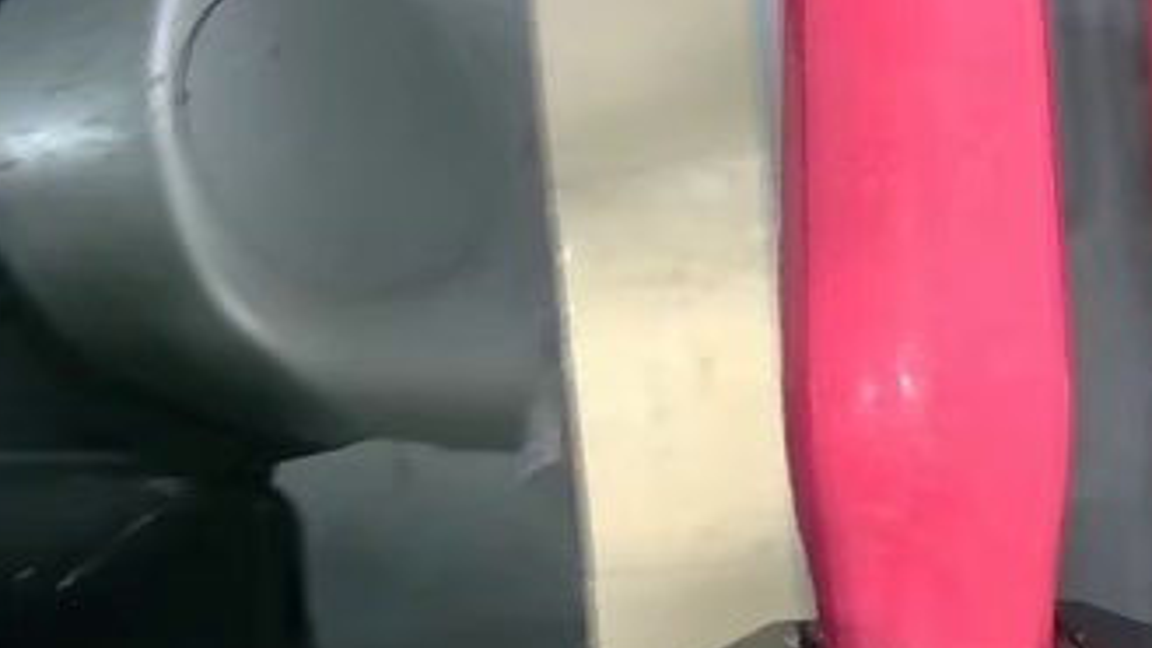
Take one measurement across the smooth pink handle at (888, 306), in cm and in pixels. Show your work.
Physical size ≈ 1.9 cm
Opposite edges: (786, 311), (1066, 299)
Size in the image = √((1066 − 786)² + (311 − 299)²) = 280 px
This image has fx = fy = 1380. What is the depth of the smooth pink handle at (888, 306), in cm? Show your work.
Distance = focal length × physical size ÷ size in the image = 1380 × 1.9 ÷ 280 = 9.4 cm
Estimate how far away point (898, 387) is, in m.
0.088
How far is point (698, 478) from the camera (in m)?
0.145
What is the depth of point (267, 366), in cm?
23.4
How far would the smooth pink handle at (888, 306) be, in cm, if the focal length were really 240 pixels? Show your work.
Distance = focal length × physical size ÷ size in the image = 240 × 1.9 ÷ 280 = 1.6 cm
